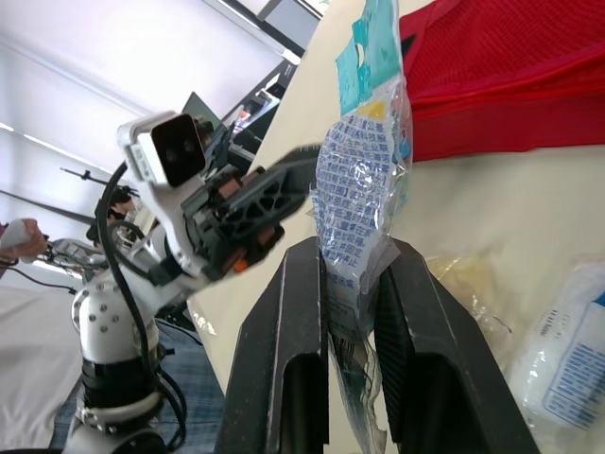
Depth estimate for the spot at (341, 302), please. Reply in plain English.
The camera sees the spot at (341, 302) at a depth of 2.9 inches.
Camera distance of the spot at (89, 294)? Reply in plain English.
In this image, the depth of the spot at (89, 294) is roughly 10.8 inches.
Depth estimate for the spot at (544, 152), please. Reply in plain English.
In this image, the depth of the spot at (544, 152) is roughly 8.1 inches.
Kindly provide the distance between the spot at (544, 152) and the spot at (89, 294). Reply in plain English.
The Euclidean distance from the spot at (544, 152) to the spot at (89, 294) measures 12.5 inches.
